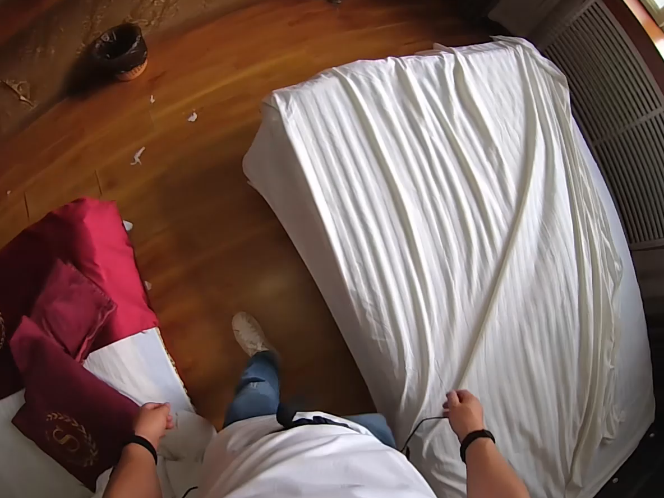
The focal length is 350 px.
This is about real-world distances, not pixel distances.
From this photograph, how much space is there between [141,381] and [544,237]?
1389mm

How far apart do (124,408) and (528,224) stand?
1.34m

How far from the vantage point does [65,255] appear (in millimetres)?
842

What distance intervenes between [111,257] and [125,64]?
3.234ft

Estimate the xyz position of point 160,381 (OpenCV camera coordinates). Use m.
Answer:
(-0.549, 0.424, 0.953)

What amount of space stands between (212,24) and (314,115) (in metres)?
1.08

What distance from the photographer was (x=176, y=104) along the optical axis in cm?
138.9

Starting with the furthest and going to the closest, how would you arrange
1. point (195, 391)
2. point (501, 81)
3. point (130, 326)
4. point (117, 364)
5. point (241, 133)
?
point (241, 133), point (195, 391), point (501, 81), point (130, 326), point (117, 364)

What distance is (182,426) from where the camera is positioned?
918 mm

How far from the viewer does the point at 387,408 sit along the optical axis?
100.7 cm

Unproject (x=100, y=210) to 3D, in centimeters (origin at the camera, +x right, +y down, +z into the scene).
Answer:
(-79.6, -14.9, 100.0)

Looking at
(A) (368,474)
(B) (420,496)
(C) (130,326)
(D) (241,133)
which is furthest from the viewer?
(D) (241,133)

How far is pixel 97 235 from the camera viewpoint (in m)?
0.94

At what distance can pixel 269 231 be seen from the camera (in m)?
1.41

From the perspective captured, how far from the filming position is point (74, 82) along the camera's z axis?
48.90 inches

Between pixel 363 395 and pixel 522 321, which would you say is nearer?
pixel 522 321

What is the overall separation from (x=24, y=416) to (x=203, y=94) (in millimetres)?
1490

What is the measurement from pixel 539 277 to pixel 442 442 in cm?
61.4

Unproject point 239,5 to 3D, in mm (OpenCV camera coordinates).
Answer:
(-454, -1302, 1445)

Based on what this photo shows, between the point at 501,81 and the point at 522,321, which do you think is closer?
the point at 522,321

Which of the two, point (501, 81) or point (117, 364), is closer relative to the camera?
point (117, 364)

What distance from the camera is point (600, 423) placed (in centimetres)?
92.6

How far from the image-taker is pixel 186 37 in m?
1.42
